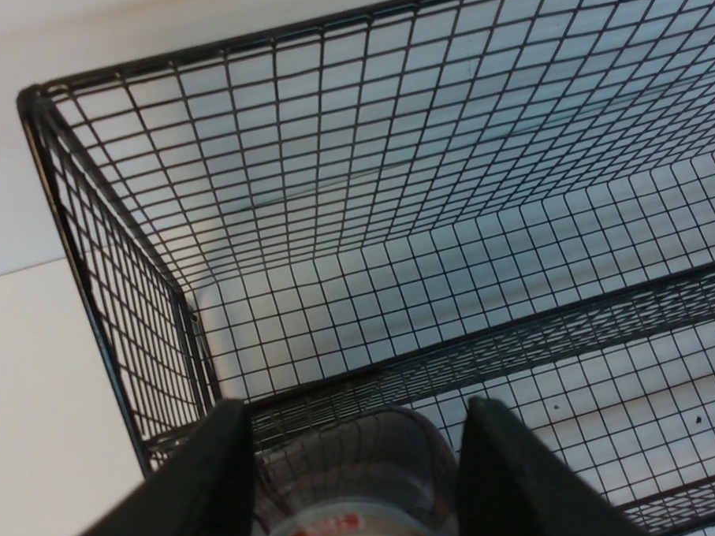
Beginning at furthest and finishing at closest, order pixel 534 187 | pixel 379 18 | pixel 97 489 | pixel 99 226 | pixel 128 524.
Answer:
pixel 534 187
pixel 97 489
pixel 99 226
pixel 379 18
pixel 128 524

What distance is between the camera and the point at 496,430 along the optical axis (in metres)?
0.102

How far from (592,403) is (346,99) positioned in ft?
0.752

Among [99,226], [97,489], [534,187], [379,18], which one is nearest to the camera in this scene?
[379,18]

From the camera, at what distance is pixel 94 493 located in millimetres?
375

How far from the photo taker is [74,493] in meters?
0.374

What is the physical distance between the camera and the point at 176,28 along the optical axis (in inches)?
10.09

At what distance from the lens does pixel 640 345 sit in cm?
41.4

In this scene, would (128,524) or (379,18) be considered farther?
(379,18)

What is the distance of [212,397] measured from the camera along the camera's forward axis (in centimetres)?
39.2

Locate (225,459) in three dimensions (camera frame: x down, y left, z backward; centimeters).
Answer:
(2.6, 1.8, -9.4)

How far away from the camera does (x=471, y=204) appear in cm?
41.6

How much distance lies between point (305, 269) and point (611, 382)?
0.186 meters

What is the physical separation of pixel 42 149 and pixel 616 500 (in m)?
0.341

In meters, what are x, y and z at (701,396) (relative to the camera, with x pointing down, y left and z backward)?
(0.072, -0.194, -0.406)

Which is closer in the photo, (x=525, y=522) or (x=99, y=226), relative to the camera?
(x=525, y=522)

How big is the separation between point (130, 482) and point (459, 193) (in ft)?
0.785

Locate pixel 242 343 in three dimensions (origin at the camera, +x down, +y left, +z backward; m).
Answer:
(0.043, 0.065, -0.400)

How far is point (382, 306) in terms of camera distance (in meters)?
0.413

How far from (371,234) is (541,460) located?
1.068 ft

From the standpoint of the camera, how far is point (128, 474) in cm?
37.9

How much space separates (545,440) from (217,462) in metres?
0.334
